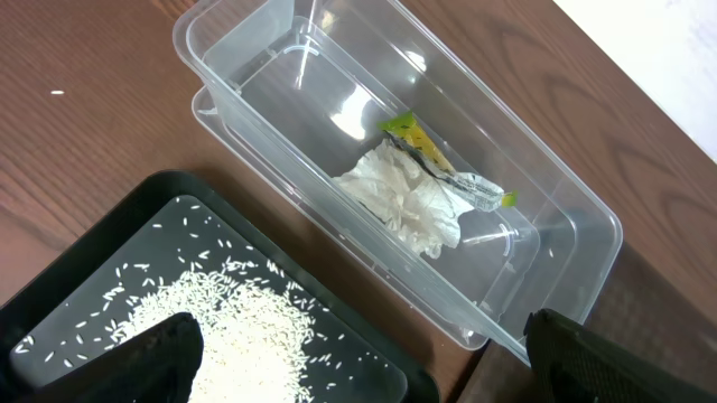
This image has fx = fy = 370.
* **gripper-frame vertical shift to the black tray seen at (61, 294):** down: 96 mm
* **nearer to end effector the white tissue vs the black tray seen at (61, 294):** white tissue
